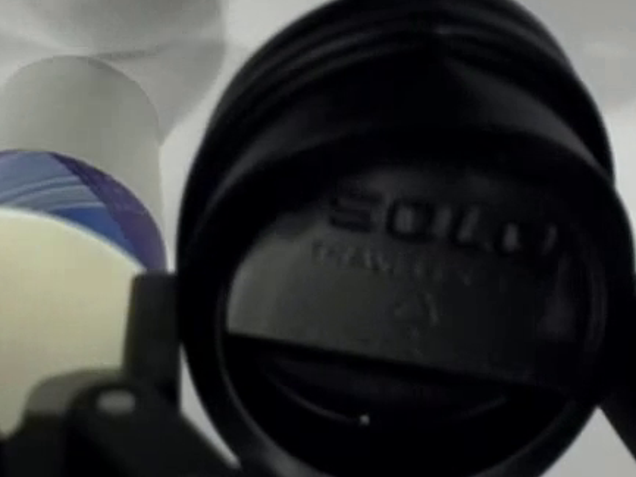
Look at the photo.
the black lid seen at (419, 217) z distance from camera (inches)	5.6
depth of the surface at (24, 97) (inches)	11.0
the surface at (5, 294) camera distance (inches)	9.3
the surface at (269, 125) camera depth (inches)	5.7
